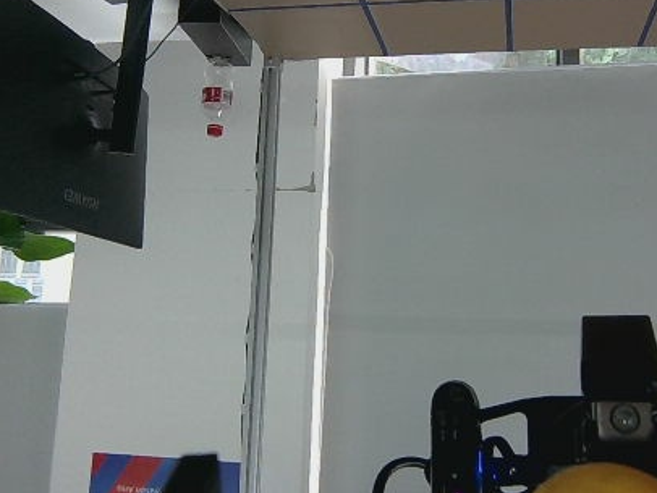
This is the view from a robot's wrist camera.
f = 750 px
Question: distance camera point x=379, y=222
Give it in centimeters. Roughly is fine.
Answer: 260cm

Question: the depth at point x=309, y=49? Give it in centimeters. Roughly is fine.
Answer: 144cm

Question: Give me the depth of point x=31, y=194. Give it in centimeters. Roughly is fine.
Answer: 113cm

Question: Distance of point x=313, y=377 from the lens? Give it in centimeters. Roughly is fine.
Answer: 254cm

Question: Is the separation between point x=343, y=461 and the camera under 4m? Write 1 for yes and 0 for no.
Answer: 1

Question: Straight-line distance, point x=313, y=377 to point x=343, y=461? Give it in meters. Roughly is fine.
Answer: 0.29m

